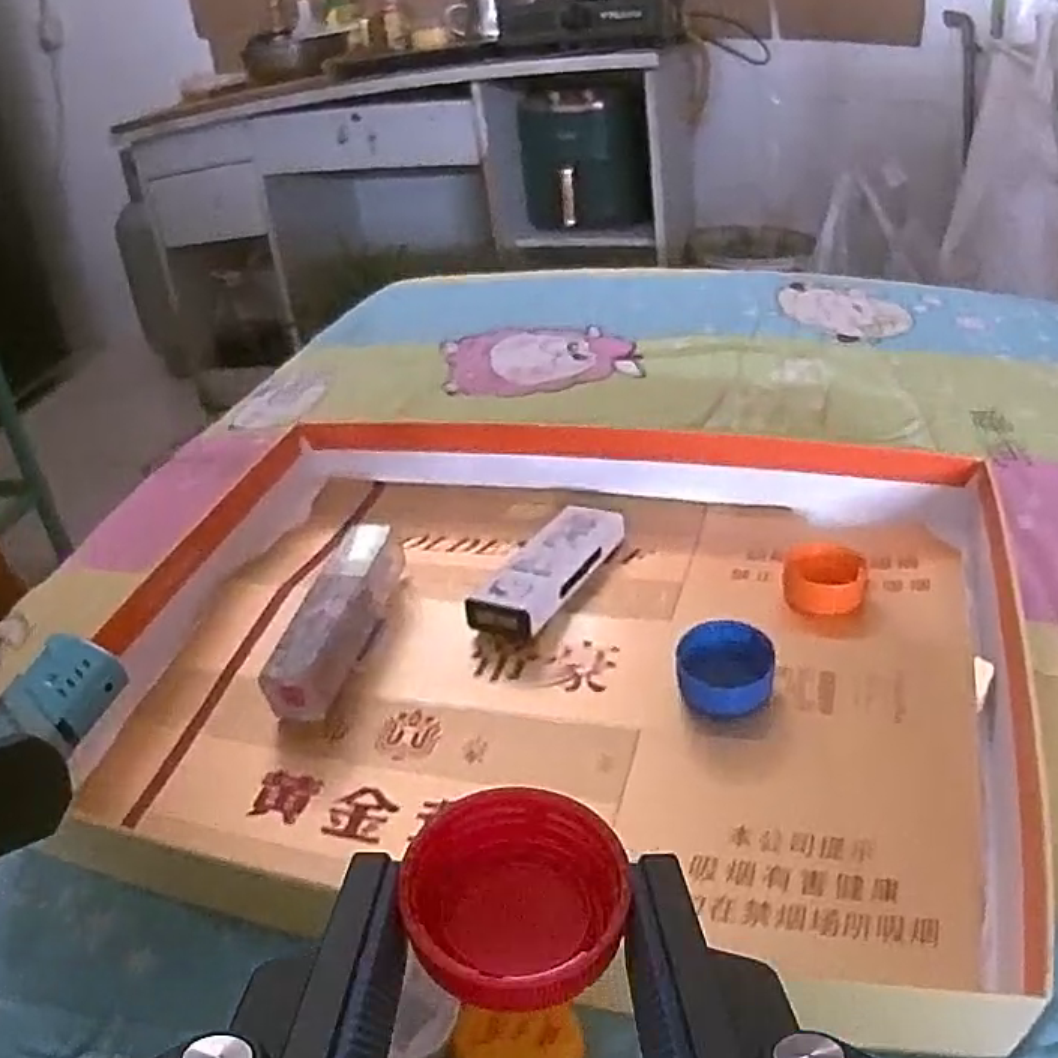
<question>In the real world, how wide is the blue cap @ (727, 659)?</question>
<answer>about 3.0 cm</answer>
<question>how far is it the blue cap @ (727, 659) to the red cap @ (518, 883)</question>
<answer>about 17.4 cm</answer>
